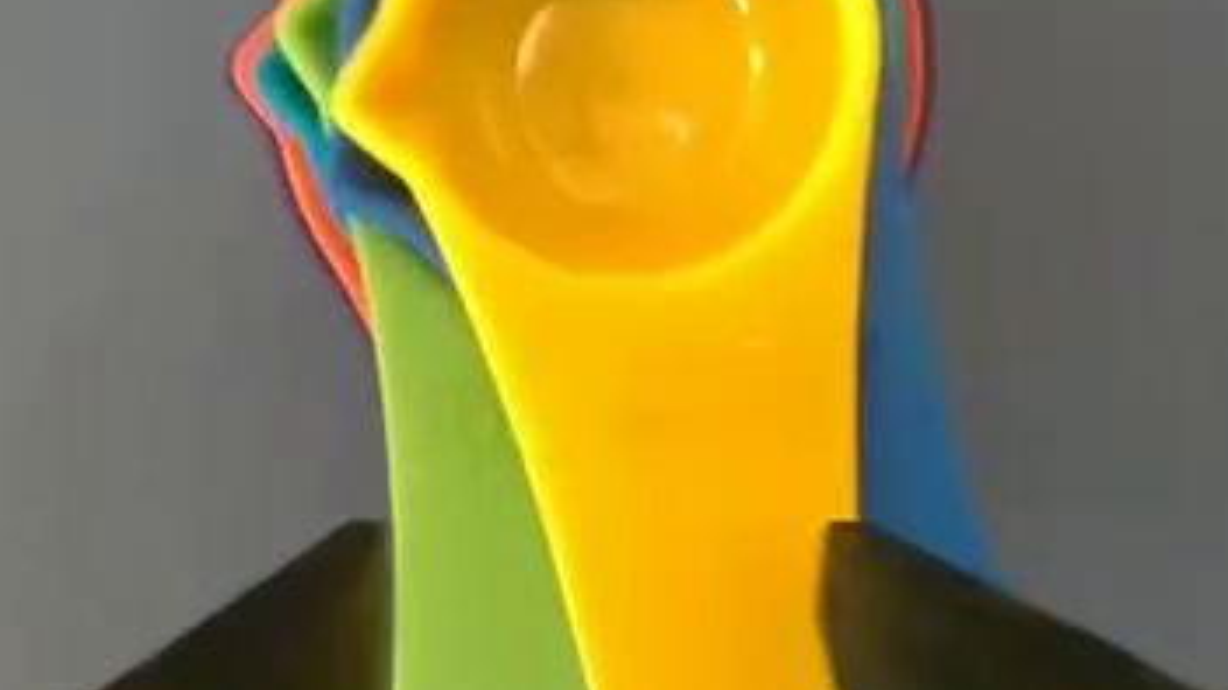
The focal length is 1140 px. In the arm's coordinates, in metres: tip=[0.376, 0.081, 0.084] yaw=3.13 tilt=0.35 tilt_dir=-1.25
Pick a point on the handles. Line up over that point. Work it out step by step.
Handles: pixel (610, 677)
Where the gripper would land: (616, 548)
Offset right in the image: about -0.001 m
Offset up in the image: about -0.015 m
Image right, in the arm's axes = (cos(yaw), sin(yaw)) = (cos(3.13), sin(3.13)) = (-1.000, 0.012)
Image up, in the arm's axes = (-sin(yaw), cos(yaw)) = (-0.012, -1.000)
Move = offset right * image right + offset up * image up = -0.001 * (-1.000, 0.012) + (-0.015) * (-0.012, -1.000) = (0.001, 0.015) m
New position = tip + move = (0.376, 0.081) + (0.001, 0.015) = (0.377, 0.096) m
Distance to move = sqrt(0.001^2 + 0.015^2) = 0.015 m
Already lined up (within 0.02 m)? 0.015 < 0.02, so yes
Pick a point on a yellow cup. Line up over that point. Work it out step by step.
Yellow cup: pixel (610, 47)
Where the gripper would land: (616, 548)
Offset right in the image: about -0.001 m
Offset up in the image: about 0.054 m
Image right, in the arm's axes = (cos(yaw), sin(yaw)) = (cos(3.13), sin(3.13)) = (-1.000, 0.012)
Image up, in the arm's axes = (-sin(yaw), cos(yaw)) = (-0.012, -1.000)
Move = offset right * image right + offset up * image up = -0.001 * (-1.000, 0.012) + 0.054 * (-0.012, -1.000) = (0.000, -0.054) m
New position = tip + move = (0.376, 0.081) + (0.000, -0.054) = (0.376, 0.027) m
Distance to move = sqrt(0.000^2 + (-0.054)^2) = 0.054 m
Already lined up (within 0.02 m)? 0.054 >= 0.02, so no
